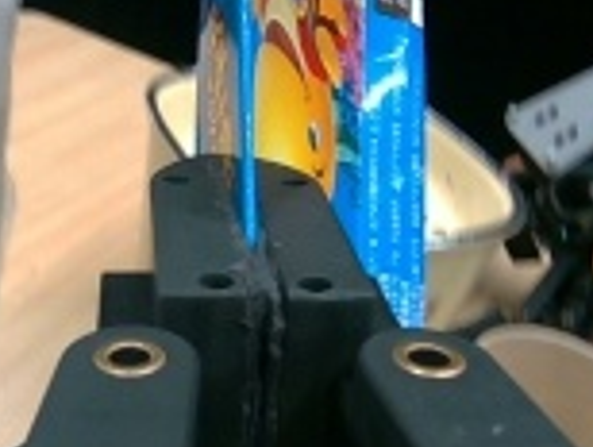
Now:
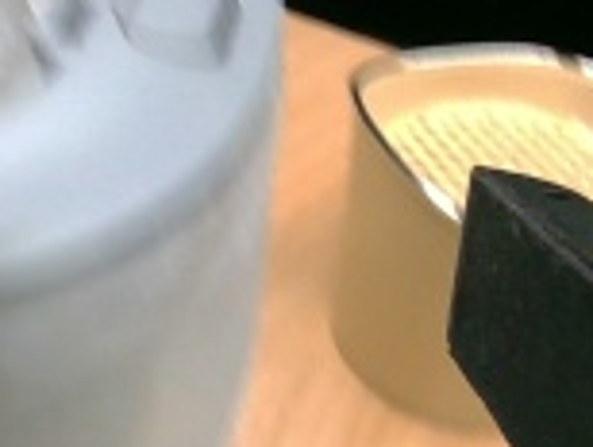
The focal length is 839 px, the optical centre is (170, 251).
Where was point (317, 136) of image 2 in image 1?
[126, 161]
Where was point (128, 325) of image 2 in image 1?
out of view
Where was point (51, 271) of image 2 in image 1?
out of view
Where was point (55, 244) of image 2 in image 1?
out of view
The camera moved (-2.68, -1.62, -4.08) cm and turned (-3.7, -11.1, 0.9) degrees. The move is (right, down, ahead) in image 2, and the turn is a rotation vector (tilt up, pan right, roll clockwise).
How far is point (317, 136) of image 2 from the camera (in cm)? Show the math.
Same point in image 1: (126, 161)
Lens distortion: small
Corrected for the turn = (126, 161) rotated by (3.7, 11.1, -0.9) degrees = (288, 104)
Shift in y = 104 − 136 = -32 px
Pixels from centre = 104 − 251 = -147 px
Depth = (focal length × move down − pixels from centre × move ahead) ÷ shift = (839 × (-1.62) − (-147) × (-4.08)) ÷ (-32) = (-1359.18 − 599.76) ÷ (-32) = -1958.94 ÷ (-32) = 61.2 cm
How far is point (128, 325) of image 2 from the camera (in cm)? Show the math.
Same point in image 1: out of view, so can't triangulate
Estimated depth ≈ 13.1 cm
